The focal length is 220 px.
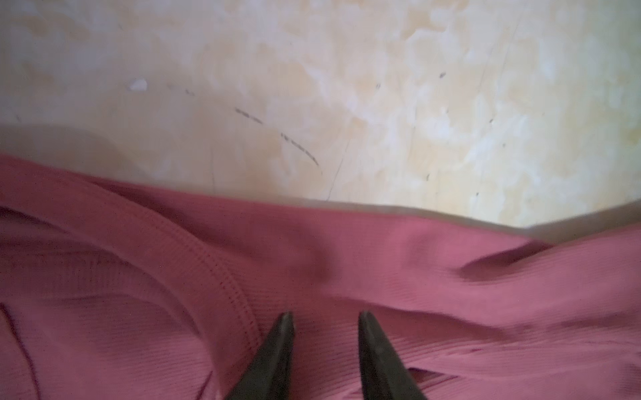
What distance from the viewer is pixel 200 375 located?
0.098 metres

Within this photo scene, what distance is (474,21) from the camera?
134mm

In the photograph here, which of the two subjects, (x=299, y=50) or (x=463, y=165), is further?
(x=463, y=165)

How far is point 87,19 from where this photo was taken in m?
0.095

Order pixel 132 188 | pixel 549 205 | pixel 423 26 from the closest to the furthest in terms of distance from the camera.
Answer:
pixel 132 188, pixel 423 26, pixel 549 205

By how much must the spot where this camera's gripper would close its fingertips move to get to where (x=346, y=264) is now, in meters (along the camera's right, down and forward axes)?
(0.012, -0.018, 0.024)

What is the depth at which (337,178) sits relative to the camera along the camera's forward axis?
0.121 m

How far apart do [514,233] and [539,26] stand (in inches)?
4.96

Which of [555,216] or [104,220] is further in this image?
[555,216]

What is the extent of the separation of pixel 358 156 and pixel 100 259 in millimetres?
122

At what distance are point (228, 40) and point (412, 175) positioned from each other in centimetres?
11.5

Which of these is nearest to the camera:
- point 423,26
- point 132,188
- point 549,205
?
point 132,188

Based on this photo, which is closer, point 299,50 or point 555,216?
point 299,50

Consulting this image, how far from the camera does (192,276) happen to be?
0.090 meters

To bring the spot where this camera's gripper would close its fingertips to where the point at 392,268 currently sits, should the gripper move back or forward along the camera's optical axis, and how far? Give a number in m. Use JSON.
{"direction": "forward", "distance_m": 0.029}

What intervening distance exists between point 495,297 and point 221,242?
0.516 ft

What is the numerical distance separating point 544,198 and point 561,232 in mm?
28

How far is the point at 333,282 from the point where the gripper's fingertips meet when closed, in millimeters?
25

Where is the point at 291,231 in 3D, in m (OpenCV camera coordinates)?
(-0.016, 0.016, 0.112)

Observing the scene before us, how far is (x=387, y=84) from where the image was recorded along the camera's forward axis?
0.124 metres

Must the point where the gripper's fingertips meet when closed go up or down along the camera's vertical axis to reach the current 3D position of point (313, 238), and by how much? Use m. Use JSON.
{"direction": "up", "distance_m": 0.032}

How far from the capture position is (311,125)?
11.7cm

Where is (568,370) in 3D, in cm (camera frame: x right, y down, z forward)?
(16.2, 10.8, 14.9)

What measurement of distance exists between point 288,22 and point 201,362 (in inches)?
6.07

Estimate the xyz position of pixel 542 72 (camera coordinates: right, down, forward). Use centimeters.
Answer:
(14.2, -7.7, 14.7)

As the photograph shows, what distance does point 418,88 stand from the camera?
12.8 cm

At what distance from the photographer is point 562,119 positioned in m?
0.152
